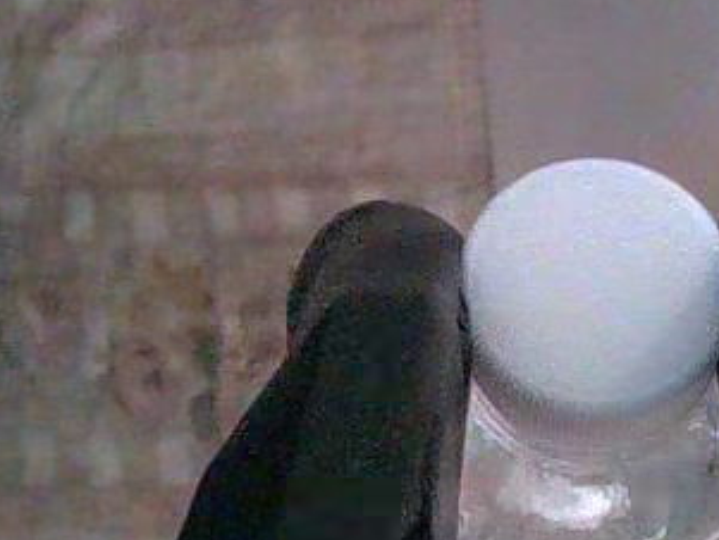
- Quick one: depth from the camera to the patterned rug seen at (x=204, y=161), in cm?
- 68.8 cm
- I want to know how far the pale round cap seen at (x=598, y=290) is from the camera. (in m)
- 0.089 m
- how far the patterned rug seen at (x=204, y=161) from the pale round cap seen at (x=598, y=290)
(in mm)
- 618 mm
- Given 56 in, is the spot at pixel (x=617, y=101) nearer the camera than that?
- yes
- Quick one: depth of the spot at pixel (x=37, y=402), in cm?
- 76.5 cm
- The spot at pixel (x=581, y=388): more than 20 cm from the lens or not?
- no
